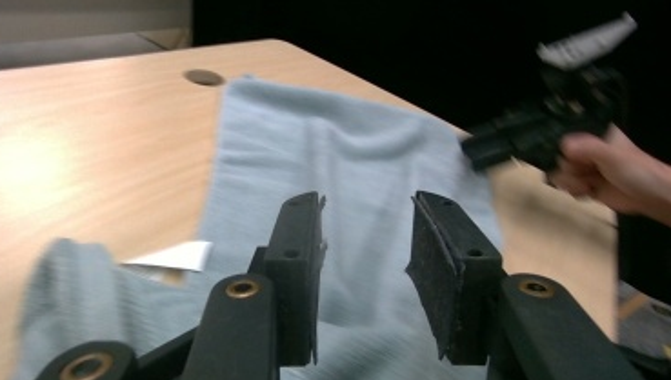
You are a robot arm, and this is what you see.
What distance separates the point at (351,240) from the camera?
Somewhere near 34.1cm.
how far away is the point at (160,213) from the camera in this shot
30.5cm or so.
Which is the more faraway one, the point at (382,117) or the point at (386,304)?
Probably the point at (382,117).
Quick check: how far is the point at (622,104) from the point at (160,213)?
Straight line: 42.1cm.
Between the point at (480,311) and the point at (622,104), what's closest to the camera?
The point at (480,311) is closest.
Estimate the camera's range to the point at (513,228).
I'd estimate 43.0cm.
